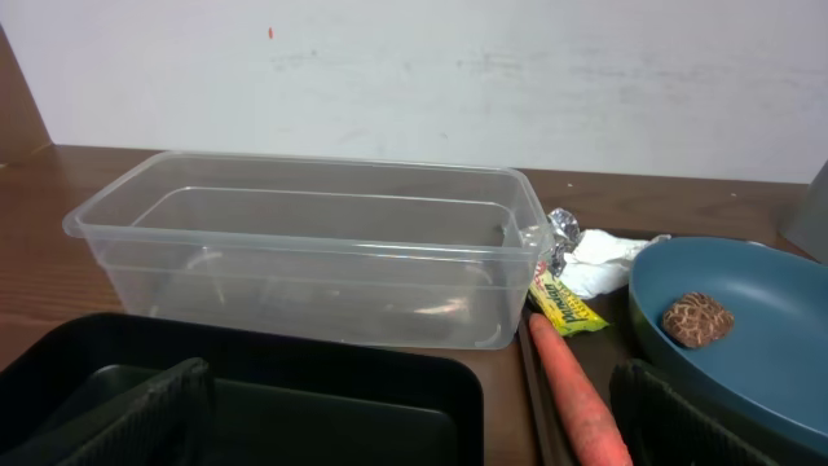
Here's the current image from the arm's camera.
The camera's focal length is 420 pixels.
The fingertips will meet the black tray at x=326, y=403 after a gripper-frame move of 58 millimeters left, 146 millimeters down and 124 millimeters forward.
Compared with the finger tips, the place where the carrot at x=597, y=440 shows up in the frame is lower.
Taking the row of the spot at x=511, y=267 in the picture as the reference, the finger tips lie below it.
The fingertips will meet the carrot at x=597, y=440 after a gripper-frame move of 99 millimeters right, 131 millimeters down and 85 millimeters forward.
